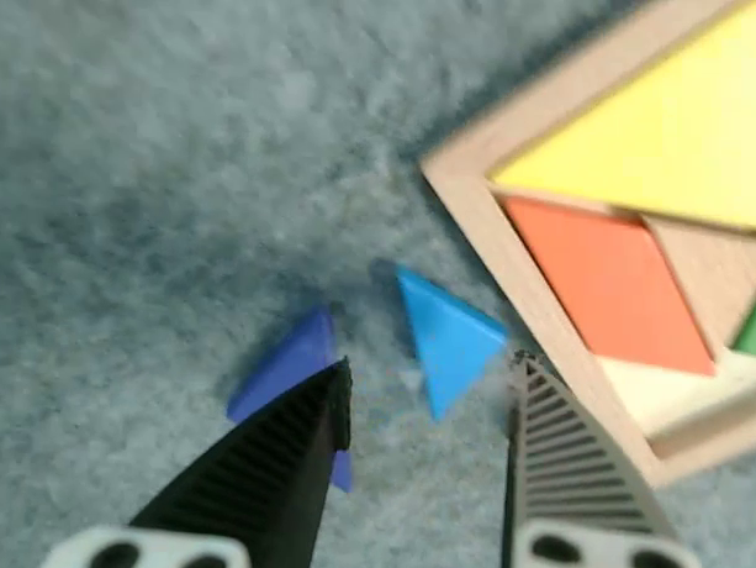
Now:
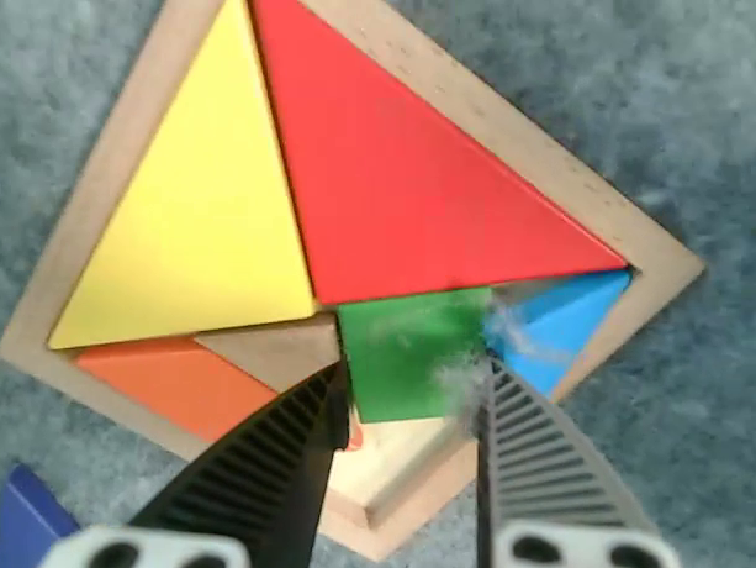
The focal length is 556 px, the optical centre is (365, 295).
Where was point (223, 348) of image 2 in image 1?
[666, 239]
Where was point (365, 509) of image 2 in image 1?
[647, 440]
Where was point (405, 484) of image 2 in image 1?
[714, 424]
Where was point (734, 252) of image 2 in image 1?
out of view
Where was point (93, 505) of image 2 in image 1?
[369, 363]
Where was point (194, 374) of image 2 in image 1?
[616, 256]
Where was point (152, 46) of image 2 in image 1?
out of view
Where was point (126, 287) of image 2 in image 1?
[625, 142]
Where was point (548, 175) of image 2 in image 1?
out of view
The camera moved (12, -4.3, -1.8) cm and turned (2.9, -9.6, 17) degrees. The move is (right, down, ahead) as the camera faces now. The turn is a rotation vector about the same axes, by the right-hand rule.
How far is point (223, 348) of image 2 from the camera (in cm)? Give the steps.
Match in image 1: (666, 239)
Lens distortion: small
Without the rotation = (666, 239) rotated by (-2.9, 9.6, -17) degrees = (765, 153)
Shift in x = 765 − 223 = 542 px
Pixels from centre = 765 − 365 = 400 px
Depth = (focal length × move right − pixels from centre × move ahead) ÷ shift = (556 × 12 − 400 × (-1.8)) ÷ 542 = (6672 − (-720)) ÷ 542 = 7392 ÷ 542 = 13.6 cm
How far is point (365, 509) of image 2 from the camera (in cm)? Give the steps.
Match in image 1: (647, 440)
Lens distortion: small
Without the rotation = (647, 440) rotated by (-2.9, 9.6, -17) degrees = (820, 373)
Shift in x = 820 − 365 = 455 px
Pixels from centre = 820 − 365 = 455 px
Depth = (focal length × move right − pixels from centre × move ahead) ÷ shift = (556 × 12 − 455 × (-1.8)) ÷ 455 = (6672 − (-819)) ÷ 455 = 7491 ÷ 455 = 16.5 cm
